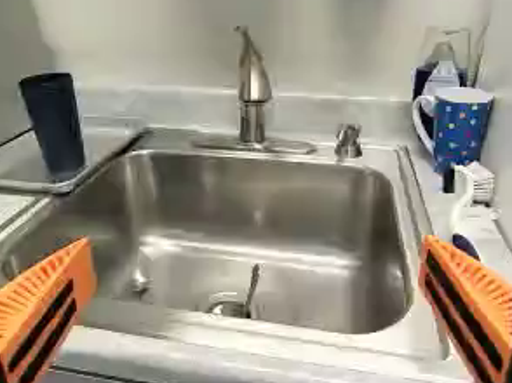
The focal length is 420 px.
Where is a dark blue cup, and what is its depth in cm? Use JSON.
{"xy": [49, 93], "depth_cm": 70.5}
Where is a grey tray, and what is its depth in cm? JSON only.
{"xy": [14, 164], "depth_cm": 78.5}
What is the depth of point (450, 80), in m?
0.746
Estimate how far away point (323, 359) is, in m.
0.410
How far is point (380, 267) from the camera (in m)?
0.672
